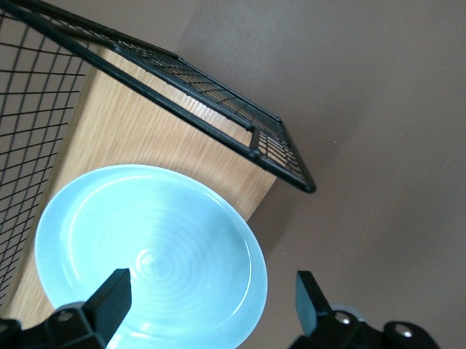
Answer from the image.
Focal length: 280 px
Prompt: How far past the fingertips, in the pointing direction, is the plate located at (145, 246)? Roughly is fine. Answer in a sentence.
Response: To be level with the plate located at (145, 246), the gripper must still advance 6cm.

Prompt: how far is the plate located at (145, 246) off the gripper centerline, left or right? Roughly is fine. Answer in a sentence.
Response: For the fingers to line up with the plate located at (145, 246), the hand should shift 6cm to the left.

